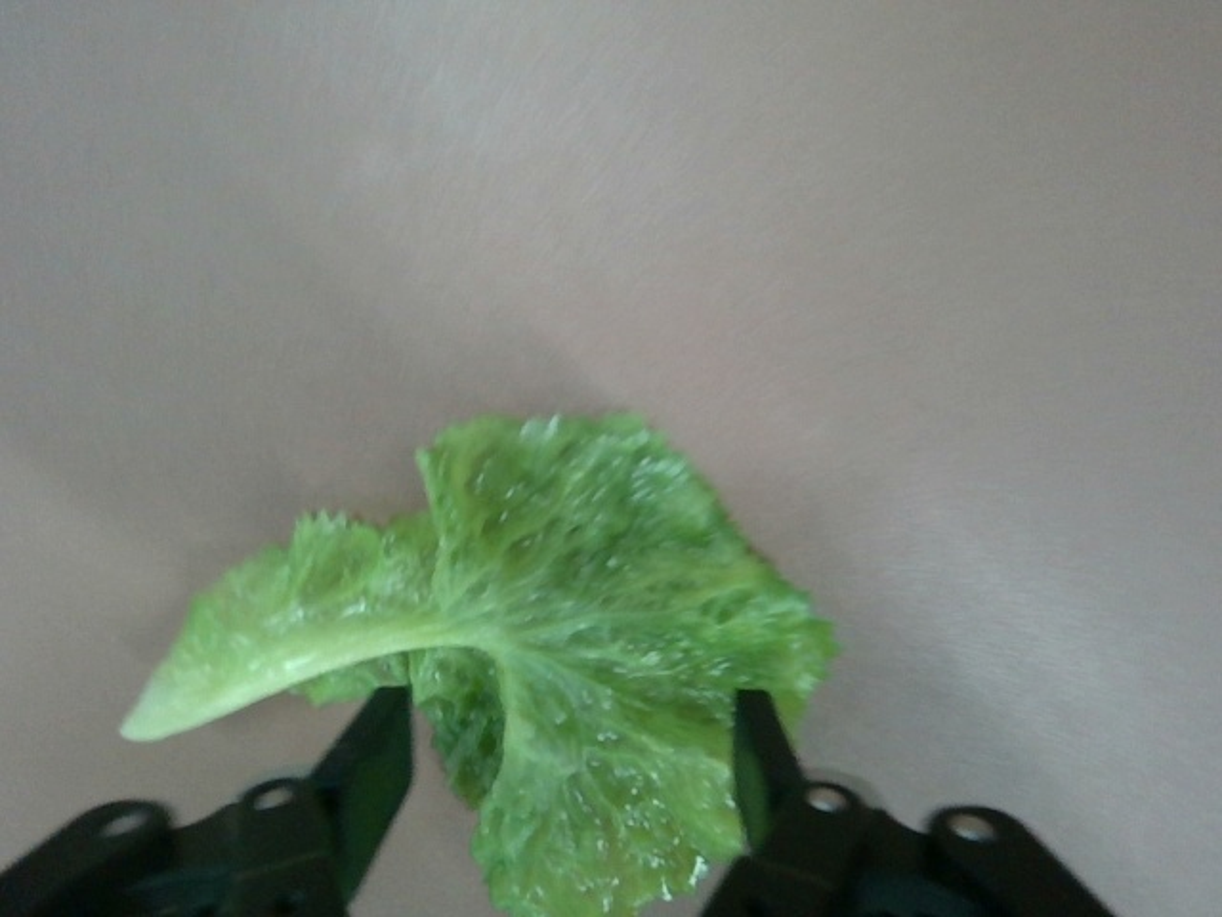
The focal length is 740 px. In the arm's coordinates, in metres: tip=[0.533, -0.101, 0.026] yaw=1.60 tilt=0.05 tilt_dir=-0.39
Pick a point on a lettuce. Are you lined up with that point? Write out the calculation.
Lettuce: pixel (575, 612)
Where the gripper would land: (576, 711)
Gap right in the image ≈ 0.000 m
Gap up in the image ≈ 0.024 m
Image right, in the arm's axes = (cos(yaw), sin(yaw)) = (cos(1.60), sin(1.60)) = (-0.029, 1.000)
Image up, in the arm's axes = (-sin(yaw), cos(yaw)) = (-1.000, -0.029)
Move = gap right · image right + gap up · image up = 0.000 · (-0.029, 1.000) + 0.024 · (-1.000, -0.029) = (-0.024, -0.001) m
Target = tip + move = (0.533, -0.101) + (-0.024, -0.001) = (0.509, -0.102) m
Length of the move = √((-0.024)² + (-0.001)²) = 0.024 m
Lined up (within 0.02 m)? 0.024 ≥ 0.02, so no
